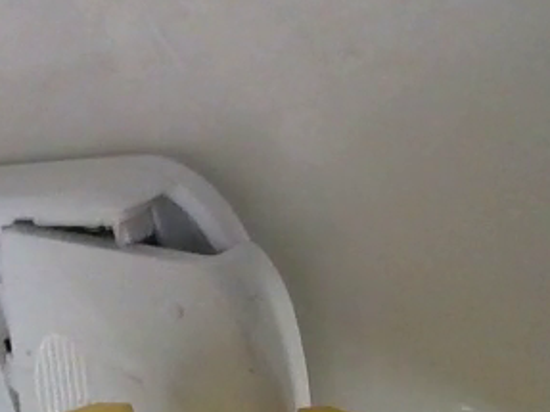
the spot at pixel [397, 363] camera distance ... 4.0 in
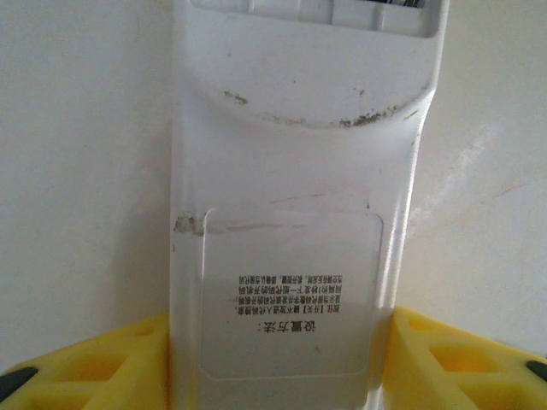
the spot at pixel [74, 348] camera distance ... 2.8 in
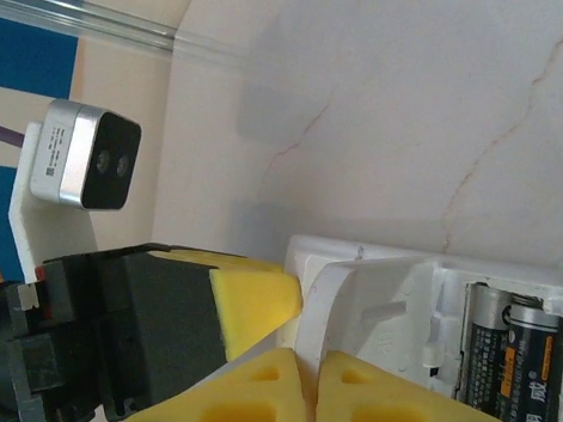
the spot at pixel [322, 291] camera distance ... 3.5 in
